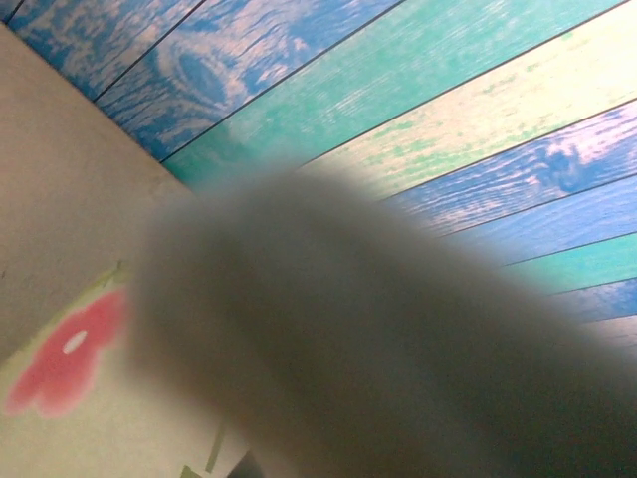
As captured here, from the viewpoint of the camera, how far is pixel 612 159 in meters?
0.411

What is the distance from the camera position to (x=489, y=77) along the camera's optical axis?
36.5 centimetres

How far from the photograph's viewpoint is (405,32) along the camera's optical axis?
345 mm

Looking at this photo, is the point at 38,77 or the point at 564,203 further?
the point at 564,203

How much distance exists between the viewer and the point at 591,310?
0.597 metres

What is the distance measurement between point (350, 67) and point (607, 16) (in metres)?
0.216

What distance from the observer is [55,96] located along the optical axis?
377 millimetres

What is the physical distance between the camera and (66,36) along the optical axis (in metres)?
0.379

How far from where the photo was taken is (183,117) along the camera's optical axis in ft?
1.420

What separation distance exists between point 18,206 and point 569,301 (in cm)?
70.0

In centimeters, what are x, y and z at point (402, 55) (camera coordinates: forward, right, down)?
(36.0, 7.7, -17.2)

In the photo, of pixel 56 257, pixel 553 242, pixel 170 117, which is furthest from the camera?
pixel 553 242

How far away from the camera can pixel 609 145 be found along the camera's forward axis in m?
0.400

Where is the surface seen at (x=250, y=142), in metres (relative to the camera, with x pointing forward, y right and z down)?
(0.450, -0.081, -0.112)

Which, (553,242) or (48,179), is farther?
(553,242)

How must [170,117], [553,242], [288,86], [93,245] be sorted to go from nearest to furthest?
[93,245] < [288,86] < [170,117] < [553,242]

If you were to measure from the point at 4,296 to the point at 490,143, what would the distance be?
46.7 cm

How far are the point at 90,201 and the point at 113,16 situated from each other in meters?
0.176

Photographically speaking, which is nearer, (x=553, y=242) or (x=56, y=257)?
(x=56, y=257)

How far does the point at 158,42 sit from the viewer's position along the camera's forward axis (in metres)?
0.375

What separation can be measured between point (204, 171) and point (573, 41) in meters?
0.406

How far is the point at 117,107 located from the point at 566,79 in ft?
1.515

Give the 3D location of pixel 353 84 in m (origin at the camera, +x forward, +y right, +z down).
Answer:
(0.386, 0.033, -0.155)
